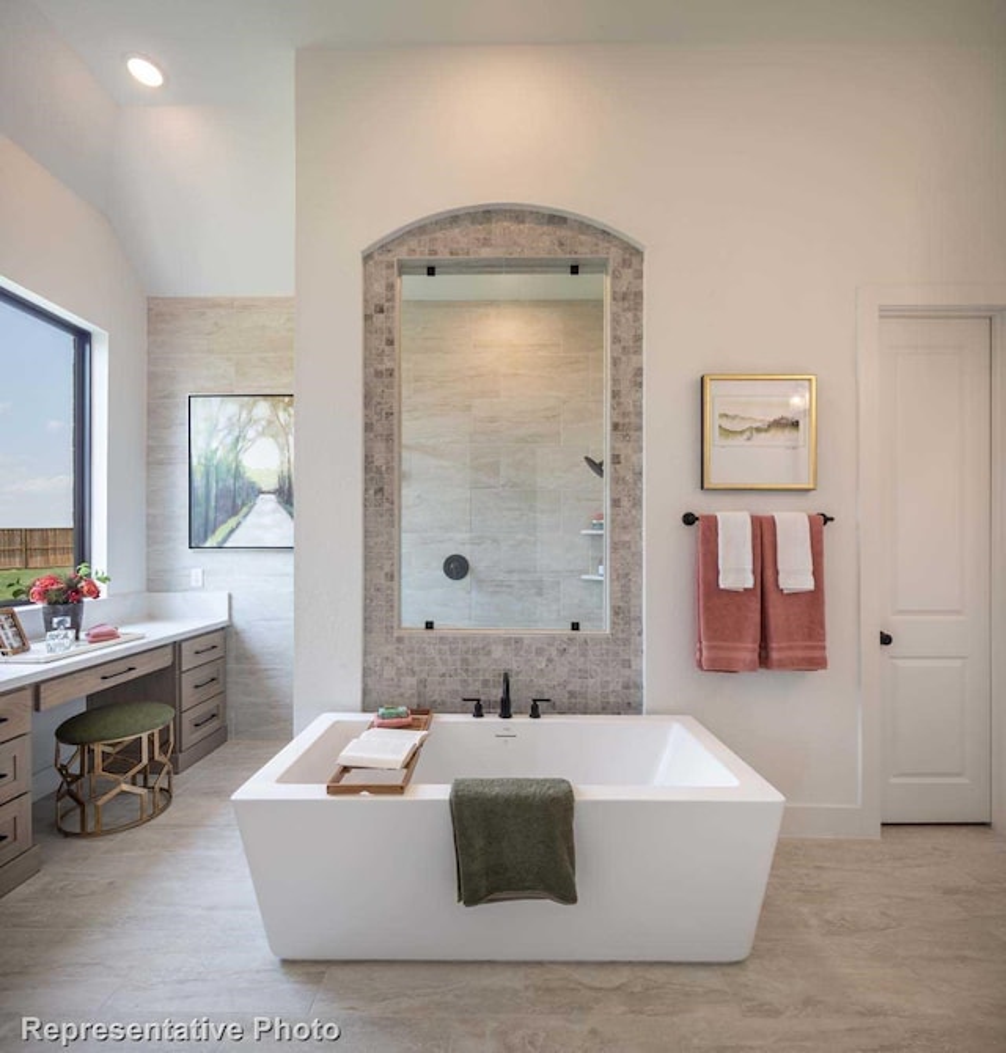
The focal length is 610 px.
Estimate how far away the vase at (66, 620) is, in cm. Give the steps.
Endpoints: (42, 615), (83, 615)
Physical span ~ 19.3 cm
Span in the image = 83 - 42 = 41 px
Distance from the camera = focal length * physical span / span in the image = 610 * 19.3 / 41 = 287.1 cm
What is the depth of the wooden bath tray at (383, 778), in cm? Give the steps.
Endpoints: (328, 794), (430, 712)
Physical span ~ 37.9 cm
Span in the image = sqrt((430 - 328)**2 + (794 - 712)**2) = 131 px
Distance from the camera = focal length * physical span / span in the image = 610 * 37.9 / 131 = 176.5 cm
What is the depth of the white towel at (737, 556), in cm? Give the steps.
Endpoints: (734, 511), (736, 591)
Physical span ~ 31.5 cm
Span in the image = sqrt((736 - 734)**2 + (591 - 511)**2) = 80 px
Distance from the camera = focal length * physical span / span in the image = 610 * 31.5 / 80 = 240.2 cm
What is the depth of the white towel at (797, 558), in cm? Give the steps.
Endpoints: (790, 512), (797, 593)
Physical span ~ 32.3 cm
Span in the image = sqrt((797 - 790)**2 + (593 - 512)**2) = 81 px
Distance from the camera = focal length * physical span / span in the image = 610 * 32.3 / 81 = 243.2 cm
